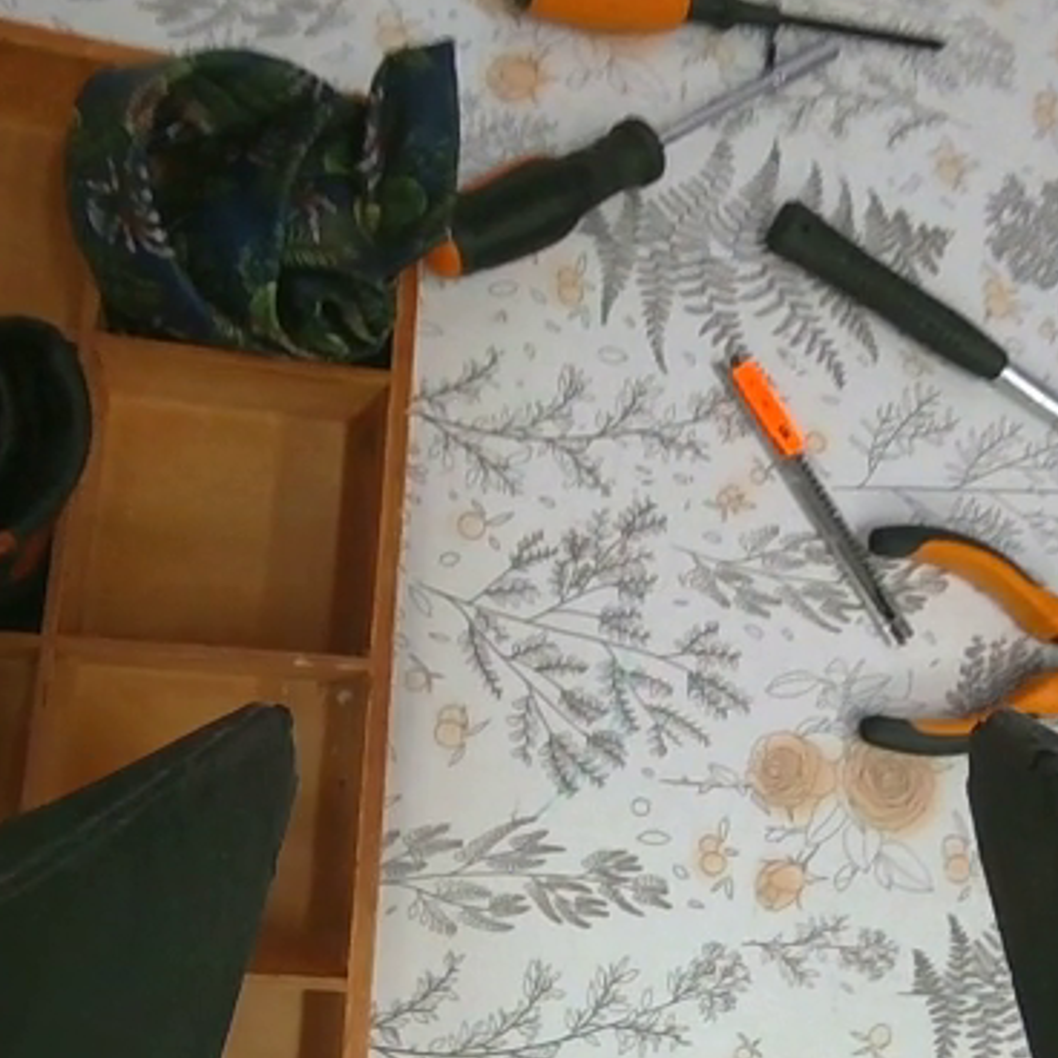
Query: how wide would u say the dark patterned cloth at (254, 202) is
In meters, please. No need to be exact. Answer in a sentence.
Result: Width-wise, the dark patterned cloth at (254, 202) comes in at 0.10 meters.
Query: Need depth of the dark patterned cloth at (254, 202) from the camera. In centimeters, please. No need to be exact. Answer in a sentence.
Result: The camera is separated from the dark patterned cloth at (254, 202) by 30 centimeters.
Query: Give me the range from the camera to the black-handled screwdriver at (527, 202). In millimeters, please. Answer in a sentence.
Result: Seen from the camera, the black-handled screwdriver at (527, 202) lies at a depth of 369 millimeters.
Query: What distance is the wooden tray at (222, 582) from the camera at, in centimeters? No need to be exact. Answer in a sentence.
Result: From the viewpoint of this photo, the wooden tray at (222, 582) is 34 centimeters away.
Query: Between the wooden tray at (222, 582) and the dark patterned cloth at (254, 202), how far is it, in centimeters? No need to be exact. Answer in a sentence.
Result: In the real scene, the dark patterned cloth at (254, 202) and the wooden tray at (222, 582) are separated by 11 centimeters, point to point.
